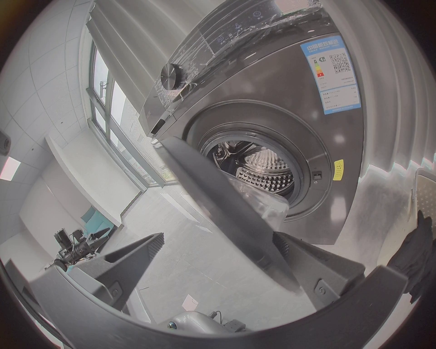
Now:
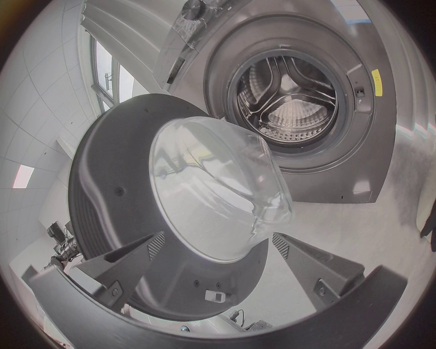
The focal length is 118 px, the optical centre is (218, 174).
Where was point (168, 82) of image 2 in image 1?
[152, 132]
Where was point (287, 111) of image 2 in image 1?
[261, 158]
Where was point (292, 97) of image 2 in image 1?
[266, 148]
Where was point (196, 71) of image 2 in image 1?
[175, 133]
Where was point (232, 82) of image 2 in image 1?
[205, 150]
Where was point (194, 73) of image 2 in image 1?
[174, 134]
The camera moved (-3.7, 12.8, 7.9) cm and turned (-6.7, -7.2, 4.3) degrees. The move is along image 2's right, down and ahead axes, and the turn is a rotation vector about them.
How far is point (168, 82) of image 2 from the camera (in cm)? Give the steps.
In image 1: (152, 132)
Lens distortion: too large to triangulate
Estimated depth ≈ 31.9 cm
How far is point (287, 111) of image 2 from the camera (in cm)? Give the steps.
In image 1: (261, 158)
Lens distortion: too large to triangulate
Estimated depth ≈ 48.1 cm
